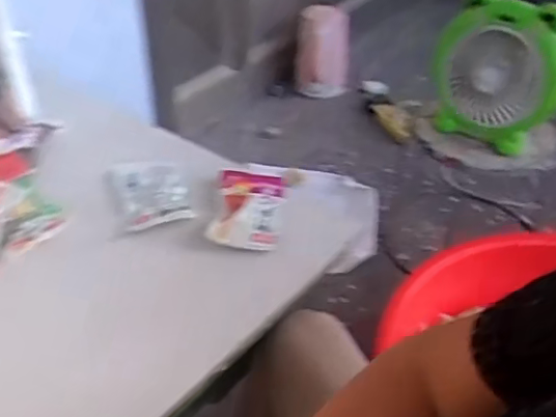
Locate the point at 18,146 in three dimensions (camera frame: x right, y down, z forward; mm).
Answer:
(-325, -77, 764)

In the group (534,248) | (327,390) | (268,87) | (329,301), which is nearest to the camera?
(327,390)

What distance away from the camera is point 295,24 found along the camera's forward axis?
1.836 metres

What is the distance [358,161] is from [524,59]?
55.5cm

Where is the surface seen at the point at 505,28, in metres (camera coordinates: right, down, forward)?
(0.402, -0.318, 1.124)

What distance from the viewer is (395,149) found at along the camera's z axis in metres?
1.625

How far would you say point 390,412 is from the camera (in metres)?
0.370

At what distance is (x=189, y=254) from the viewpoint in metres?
0.681

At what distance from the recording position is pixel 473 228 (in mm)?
1478

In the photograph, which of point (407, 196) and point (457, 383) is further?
point (407, 196)

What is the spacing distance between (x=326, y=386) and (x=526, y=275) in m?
0.661

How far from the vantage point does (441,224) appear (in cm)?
148.5

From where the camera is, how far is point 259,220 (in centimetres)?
70.8

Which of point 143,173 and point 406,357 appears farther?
point 143,173

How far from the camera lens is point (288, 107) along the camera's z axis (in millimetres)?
1859

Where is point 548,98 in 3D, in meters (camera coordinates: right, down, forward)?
(0.491, -0.201, 1.161)

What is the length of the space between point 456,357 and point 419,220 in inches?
45.71

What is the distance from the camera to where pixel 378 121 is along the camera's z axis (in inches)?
72.43

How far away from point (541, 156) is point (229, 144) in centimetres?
79.8

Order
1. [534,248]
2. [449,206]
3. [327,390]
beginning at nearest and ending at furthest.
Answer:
[327,390] < [534,248] < [449,206]

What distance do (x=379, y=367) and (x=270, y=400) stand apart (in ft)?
0.752

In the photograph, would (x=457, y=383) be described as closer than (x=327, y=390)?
Yes

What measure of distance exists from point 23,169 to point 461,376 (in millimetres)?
613
